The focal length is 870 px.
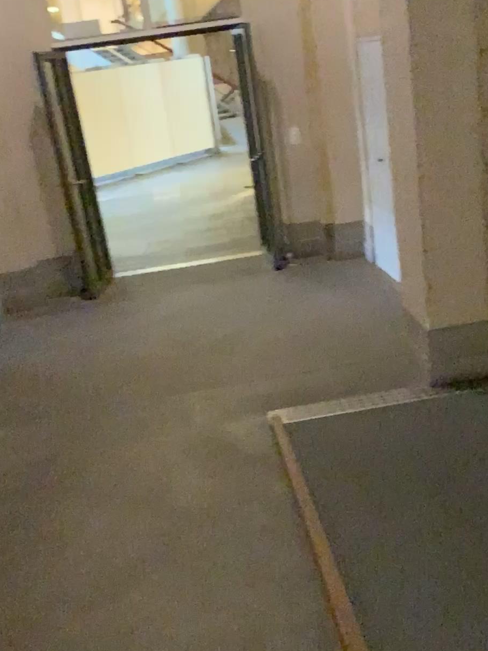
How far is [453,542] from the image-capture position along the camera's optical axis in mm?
3054

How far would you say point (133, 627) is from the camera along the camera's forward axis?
3.15 meters

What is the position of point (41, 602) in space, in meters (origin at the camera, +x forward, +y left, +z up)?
(3.39, 0.79, -1.08)

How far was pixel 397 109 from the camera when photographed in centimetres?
462

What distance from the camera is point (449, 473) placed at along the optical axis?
3662 mm

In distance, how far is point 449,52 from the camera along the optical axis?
435cm

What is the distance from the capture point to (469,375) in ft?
15.9

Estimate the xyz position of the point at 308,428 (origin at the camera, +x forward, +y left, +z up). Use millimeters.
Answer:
(4406, -327, -527)

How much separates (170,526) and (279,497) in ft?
1.67

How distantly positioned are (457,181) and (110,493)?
239 cm

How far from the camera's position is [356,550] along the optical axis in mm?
3100

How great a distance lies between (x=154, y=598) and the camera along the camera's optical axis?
3.31 metres

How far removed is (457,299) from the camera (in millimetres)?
4799

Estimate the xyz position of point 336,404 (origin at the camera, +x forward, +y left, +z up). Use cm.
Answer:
(474, -51, -43)
